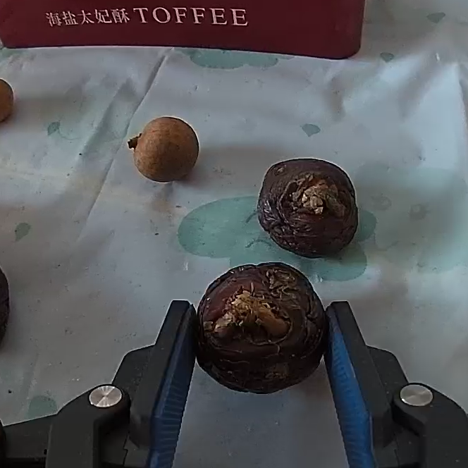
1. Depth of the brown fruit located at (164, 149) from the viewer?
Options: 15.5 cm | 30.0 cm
15.5 cm
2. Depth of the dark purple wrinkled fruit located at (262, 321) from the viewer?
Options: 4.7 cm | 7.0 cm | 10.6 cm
10.6 cm
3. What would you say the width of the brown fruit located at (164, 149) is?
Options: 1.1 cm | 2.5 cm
2.5 cm
